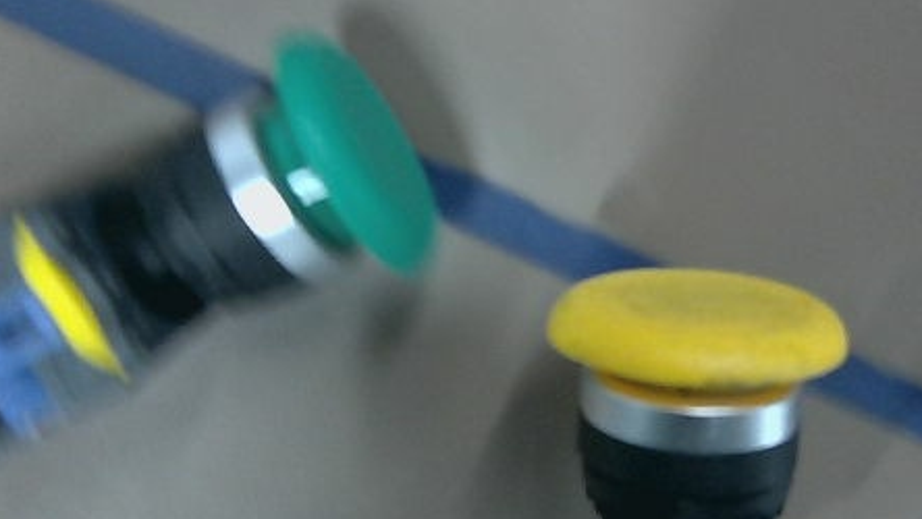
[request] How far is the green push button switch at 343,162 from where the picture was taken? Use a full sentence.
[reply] The distance between the lens and the green push button switch at 343,162 is 14.3cm.
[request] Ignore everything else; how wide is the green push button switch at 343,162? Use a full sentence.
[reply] The width across the green push button switch at 343,162 works out to 2.2cm.
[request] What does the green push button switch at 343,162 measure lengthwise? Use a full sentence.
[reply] The longest side of the green push button switch at 343,162 is approximately 3.9cm.
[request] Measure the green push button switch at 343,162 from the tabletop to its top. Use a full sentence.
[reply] In this pose, the height of the green push button switch at 343,162 is 3.4cm.
